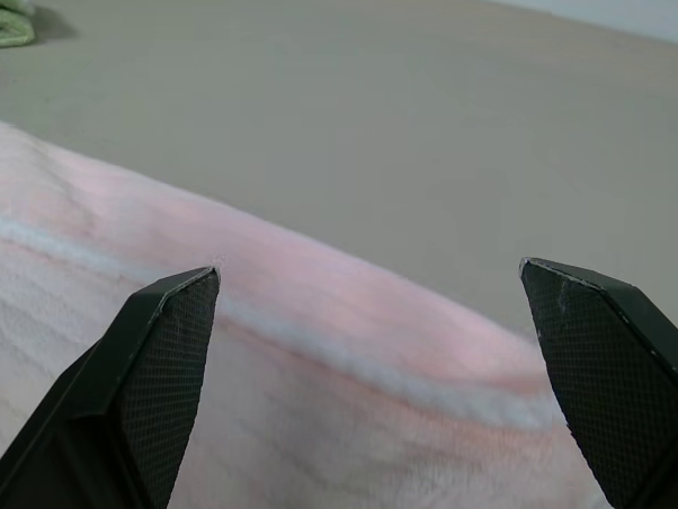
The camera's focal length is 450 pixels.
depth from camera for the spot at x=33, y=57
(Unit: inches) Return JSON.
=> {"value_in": 14.2}
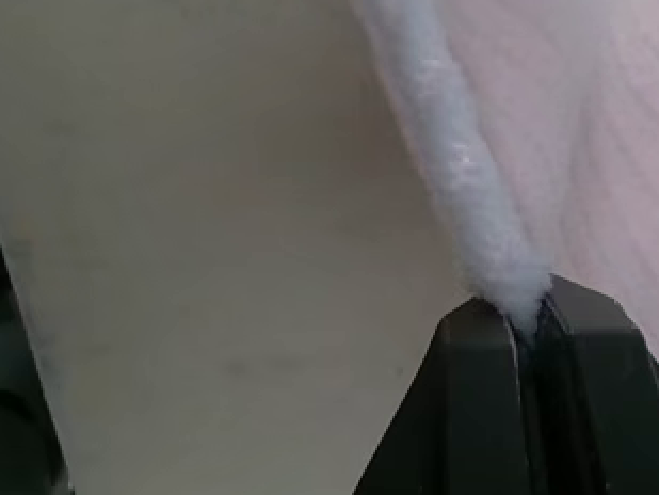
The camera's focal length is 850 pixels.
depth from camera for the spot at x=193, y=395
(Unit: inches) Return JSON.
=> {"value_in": 6.7}
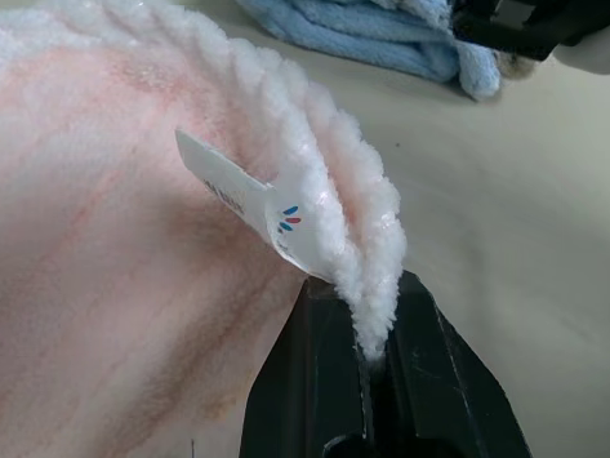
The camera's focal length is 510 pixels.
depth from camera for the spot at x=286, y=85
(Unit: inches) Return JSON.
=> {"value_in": 3.7}
